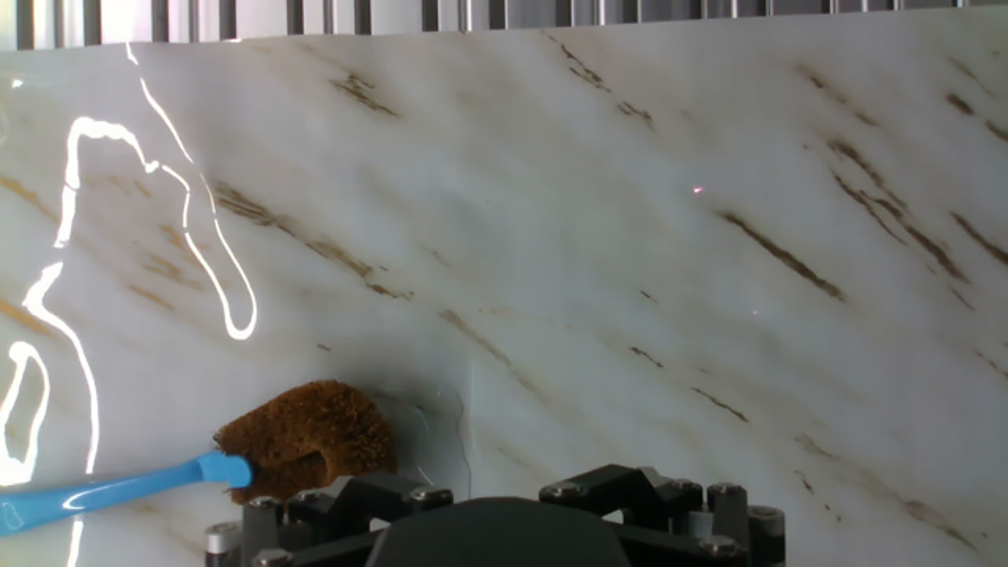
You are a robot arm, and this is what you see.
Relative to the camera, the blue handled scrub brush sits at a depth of 0.375 m.
